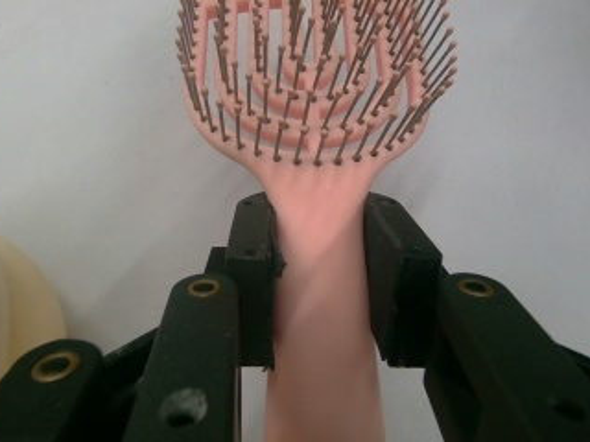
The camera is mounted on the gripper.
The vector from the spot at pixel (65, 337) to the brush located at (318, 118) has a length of 108 mm.
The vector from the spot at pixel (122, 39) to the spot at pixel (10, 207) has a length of 103 mm.
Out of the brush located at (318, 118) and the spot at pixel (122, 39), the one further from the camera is the spot at pixel (122, 39).
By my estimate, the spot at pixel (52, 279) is 144 mm from the camera.
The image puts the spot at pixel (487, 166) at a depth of 177 mm.
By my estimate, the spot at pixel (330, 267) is 93 mm from the camera.
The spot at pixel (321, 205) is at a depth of 96 mm.
